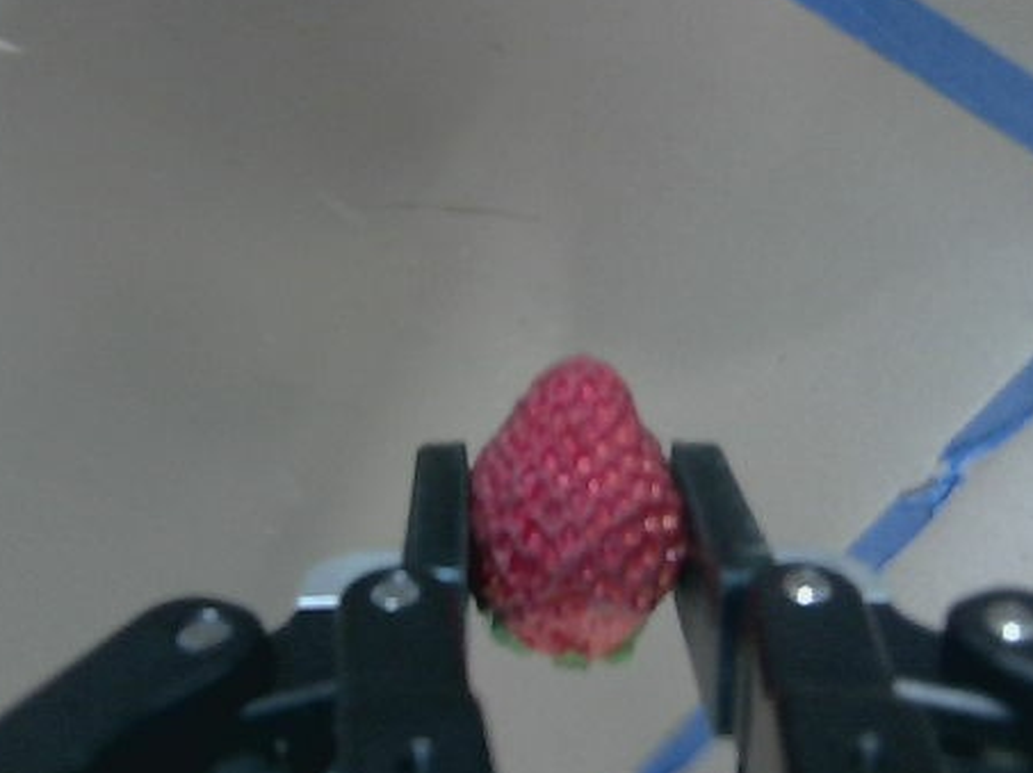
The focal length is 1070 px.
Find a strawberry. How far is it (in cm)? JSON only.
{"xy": [575, 500], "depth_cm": 13.6}
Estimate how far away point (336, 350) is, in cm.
22.1
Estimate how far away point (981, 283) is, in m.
0.211
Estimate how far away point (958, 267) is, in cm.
20.9
